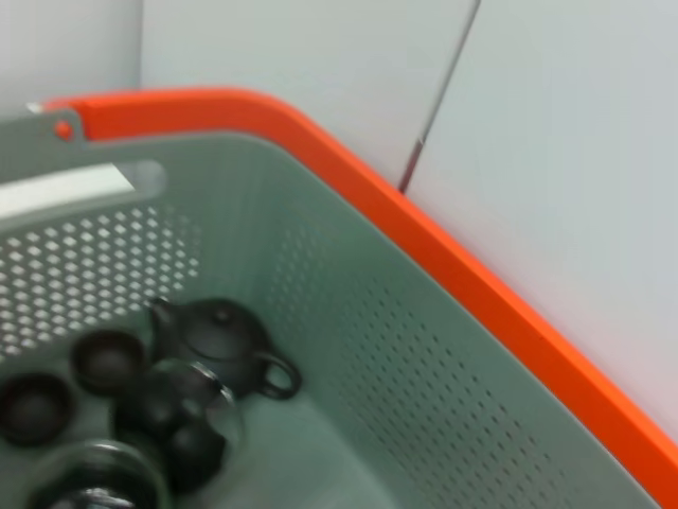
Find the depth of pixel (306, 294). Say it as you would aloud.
Forty-three centimetres.
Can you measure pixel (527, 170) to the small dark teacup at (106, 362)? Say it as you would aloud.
Twenty-nine centimetres.
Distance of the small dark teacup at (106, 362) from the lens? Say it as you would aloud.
Forty-three centimetres.
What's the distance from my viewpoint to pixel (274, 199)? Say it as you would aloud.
Forty-two centimetres.
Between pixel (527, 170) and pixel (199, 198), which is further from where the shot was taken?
Pixel (199, 198).
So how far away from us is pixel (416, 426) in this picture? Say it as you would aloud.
Thirty-nine centimetres.
